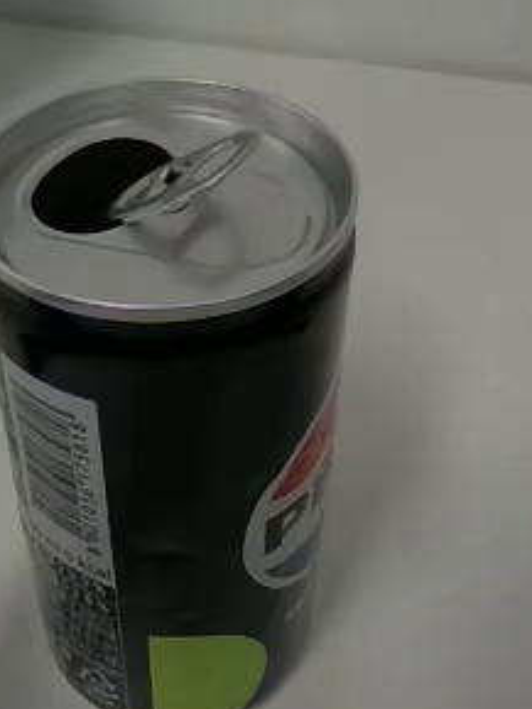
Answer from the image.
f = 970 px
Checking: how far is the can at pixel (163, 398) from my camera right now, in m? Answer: Its depth is about 0.118 meters.
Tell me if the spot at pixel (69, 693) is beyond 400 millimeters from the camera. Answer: no
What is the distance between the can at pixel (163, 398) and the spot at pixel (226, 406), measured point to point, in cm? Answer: Somewhere around 0.8 centimeters.
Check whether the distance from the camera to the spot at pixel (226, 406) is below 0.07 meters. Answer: no
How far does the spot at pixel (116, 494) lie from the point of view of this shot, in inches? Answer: About 5.2 inches.
